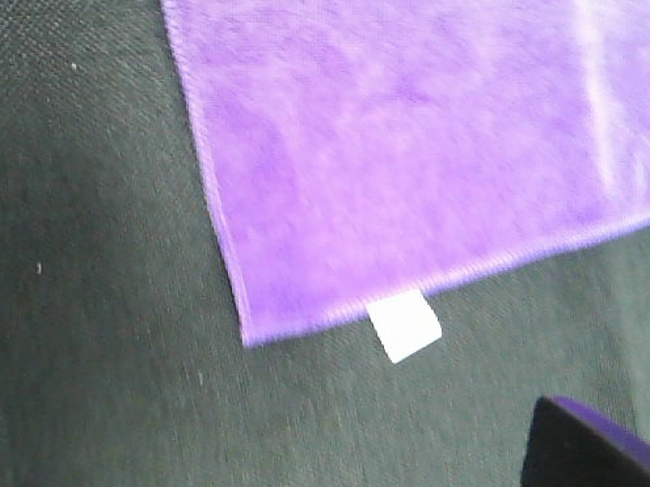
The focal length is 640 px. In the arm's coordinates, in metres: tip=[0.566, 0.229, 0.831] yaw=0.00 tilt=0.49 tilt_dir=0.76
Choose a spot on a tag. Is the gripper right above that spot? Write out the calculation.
Tag: pixel (405, 326)
Spot straight below the gripper: (149, 356)
Gap right in the picture ≈ 0.105 m
Gap up in the picture ≈ 0.007 m
Picture right, in the arm's axes = (cos(yaw), sin(yaw)) = (cos(0.00), sin(0.00)) = (1.000, 0.000)
Picture up, in the arm's axes = (-sin(yaw), cos(yaw)) = (0.000, 1.000)
Move = gap right × picture right + gap up × picture up = 0.105 × (1.000, 0.000) + 0.007 × (0.000, 1.000) = (0.105, 0.007) m
Goal = tip + move = (0.566, 0.229) + (0.105, 0.007) = (0.671, 0.236) m
Length of the move = √(0.105² + 0.007²) = 0.105 m
Lined up (within 0.02 m)? 0.105 ≥ 0.02, so no
